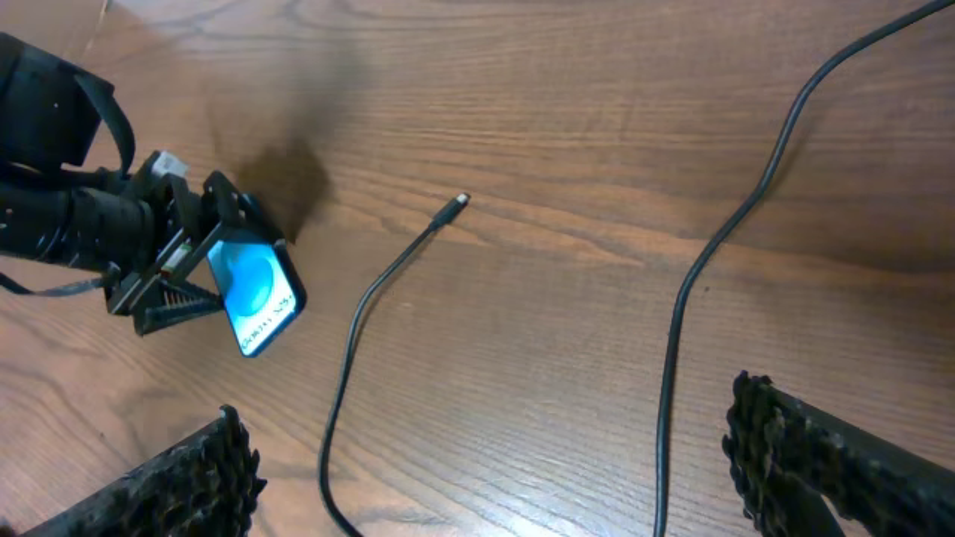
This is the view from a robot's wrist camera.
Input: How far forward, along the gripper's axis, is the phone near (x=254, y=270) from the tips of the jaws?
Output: It's 304 millimeters.
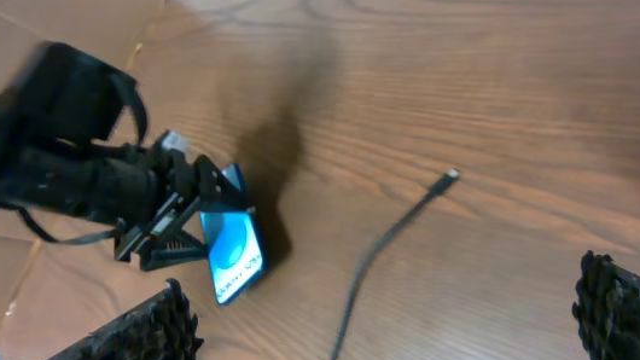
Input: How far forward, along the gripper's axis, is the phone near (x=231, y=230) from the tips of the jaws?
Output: It's 285 millimeters.
